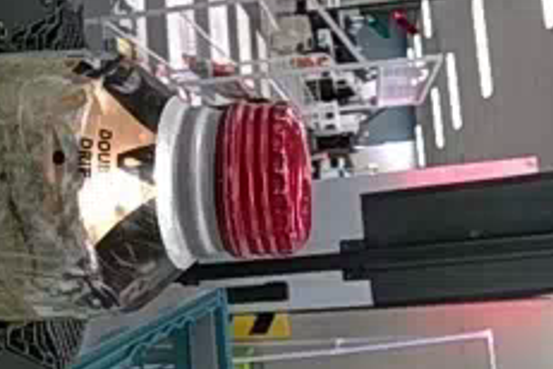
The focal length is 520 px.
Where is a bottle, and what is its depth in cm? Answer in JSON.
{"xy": [51, 185], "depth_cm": 12.3}
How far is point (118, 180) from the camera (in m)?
0.127
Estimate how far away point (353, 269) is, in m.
1.437
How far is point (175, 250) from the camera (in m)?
0.137
